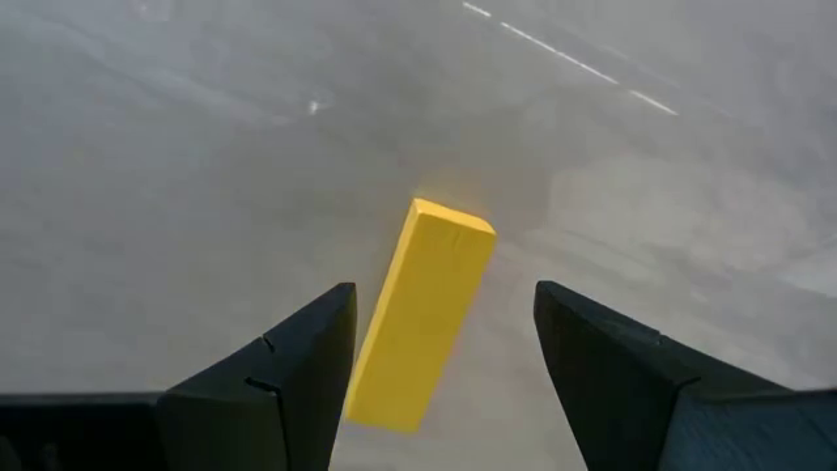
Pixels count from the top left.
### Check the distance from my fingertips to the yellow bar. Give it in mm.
17

